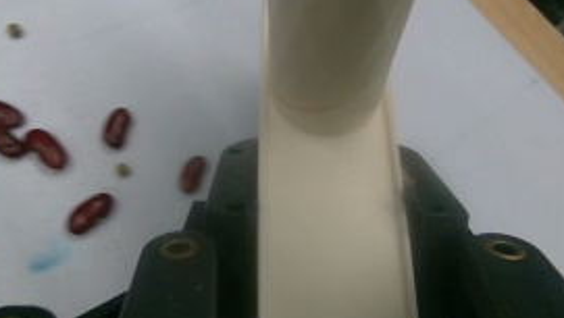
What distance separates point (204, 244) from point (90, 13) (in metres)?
0.147

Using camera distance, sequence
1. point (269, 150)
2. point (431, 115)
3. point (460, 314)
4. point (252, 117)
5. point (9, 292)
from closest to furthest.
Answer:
point (460, 314) → point (269, 150) → point (9, 292) → point (252, 117) → point (431, 115)

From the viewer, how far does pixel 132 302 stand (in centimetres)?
6.0

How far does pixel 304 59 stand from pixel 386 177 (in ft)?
0.092

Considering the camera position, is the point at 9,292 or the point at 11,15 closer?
the point at 9,292

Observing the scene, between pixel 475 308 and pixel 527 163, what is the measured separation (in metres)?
0.191

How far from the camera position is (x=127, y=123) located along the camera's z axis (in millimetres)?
163

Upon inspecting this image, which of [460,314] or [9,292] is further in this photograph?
[9,292]

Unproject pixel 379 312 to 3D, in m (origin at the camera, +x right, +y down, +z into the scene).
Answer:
(0.016, 0.025, 0.073)

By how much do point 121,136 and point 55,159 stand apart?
0.90 inches

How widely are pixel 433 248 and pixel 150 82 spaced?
0.439 ft

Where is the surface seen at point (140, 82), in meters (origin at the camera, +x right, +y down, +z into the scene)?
(-0.055, -0.030, 0.176)

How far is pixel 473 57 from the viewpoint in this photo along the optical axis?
256mm

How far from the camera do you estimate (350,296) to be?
75 mm

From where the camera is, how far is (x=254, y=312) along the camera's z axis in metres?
0.078

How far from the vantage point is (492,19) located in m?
0.308

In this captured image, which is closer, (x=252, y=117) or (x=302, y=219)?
(x=302, y=219)

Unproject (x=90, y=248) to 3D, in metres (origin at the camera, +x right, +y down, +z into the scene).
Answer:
(-0.060, 0.028, 0.140)

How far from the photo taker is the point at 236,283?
0.079 meters

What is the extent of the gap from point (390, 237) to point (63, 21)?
0.517ft

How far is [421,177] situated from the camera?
9.1 centimetres

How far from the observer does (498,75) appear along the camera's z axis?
0.256m

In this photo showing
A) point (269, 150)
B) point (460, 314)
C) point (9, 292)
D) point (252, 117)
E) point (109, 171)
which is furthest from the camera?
point (252, 117)
